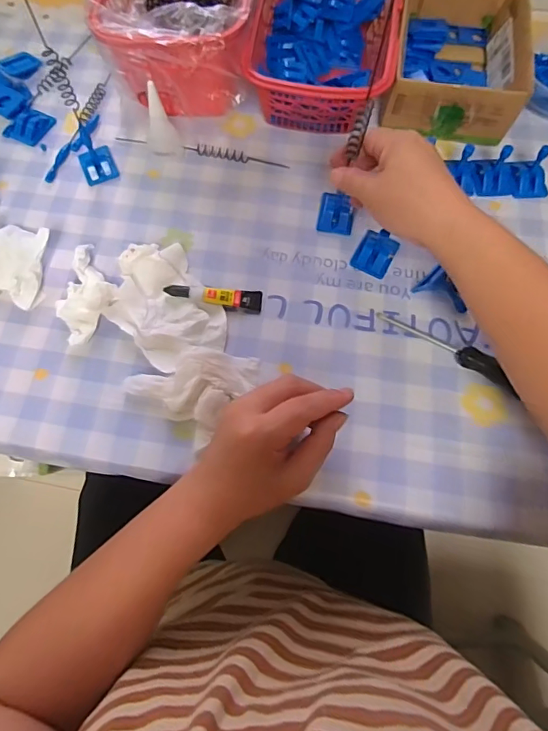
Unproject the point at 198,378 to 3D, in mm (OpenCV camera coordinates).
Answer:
(-64, 6, 380)

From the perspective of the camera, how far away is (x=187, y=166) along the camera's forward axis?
459 millimetres

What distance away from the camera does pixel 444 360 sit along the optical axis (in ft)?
1.370

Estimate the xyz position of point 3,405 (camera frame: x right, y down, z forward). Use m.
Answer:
(-0.233, 0.031, 0.387)

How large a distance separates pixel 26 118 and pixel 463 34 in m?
0.511

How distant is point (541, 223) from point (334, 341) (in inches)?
9.38

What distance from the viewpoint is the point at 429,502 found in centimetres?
38.5

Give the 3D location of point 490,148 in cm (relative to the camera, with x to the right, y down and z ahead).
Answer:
(22.6, -23.3, 47.6)

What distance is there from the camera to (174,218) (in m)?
0.445

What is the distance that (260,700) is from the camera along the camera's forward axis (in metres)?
0.314

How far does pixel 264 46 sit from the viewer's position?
18.11 inches

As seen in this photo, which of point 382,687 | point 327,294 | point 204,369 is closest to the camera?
point 382,687

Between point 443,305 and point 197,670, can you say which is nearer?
point 197,670

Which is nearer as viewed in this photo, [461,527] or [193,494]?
[193,494]

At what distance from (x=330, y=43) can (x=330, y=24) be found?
2.0 centimetres

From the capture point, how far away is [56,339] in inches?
16.05

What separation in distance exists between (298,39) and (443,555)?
107.5 centimetres

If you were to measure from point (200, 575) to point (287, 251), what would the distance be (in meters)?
0.355

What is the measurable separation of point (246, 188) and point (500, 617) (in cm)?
100.8

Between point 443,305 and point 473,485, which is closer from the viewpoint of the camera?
point 473,485

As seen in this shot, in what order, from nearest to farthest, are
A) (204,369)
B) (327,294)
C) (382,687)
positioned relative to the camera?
(382,687)
(204,369)
(327,294)

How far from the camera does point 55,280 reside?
420 mm

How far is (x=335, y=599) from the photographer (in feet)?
1.453
